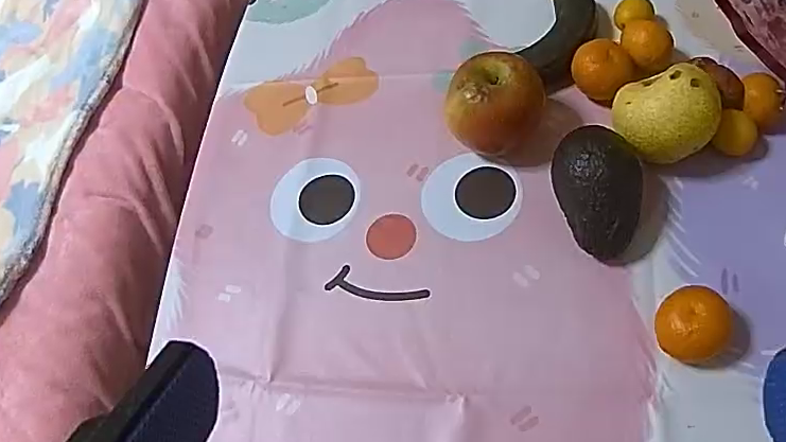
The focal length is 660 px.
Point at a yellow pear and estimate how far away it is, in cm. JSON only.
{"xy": [668, 111], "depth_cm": 39.5}
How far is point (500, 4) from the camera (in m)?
0.545
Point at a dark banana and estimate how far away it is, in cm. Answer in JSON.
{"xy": [564, 35], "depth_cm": 48.2}
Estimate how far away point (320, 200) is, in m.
0.454
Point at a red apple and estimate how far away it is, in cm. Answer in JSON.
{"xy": [493, 104], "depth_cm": 41.5}
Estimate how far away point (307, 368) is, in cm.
38.5
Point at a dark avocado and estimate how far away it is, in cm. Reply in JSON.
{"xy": [599, 194], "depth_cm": 38.4}
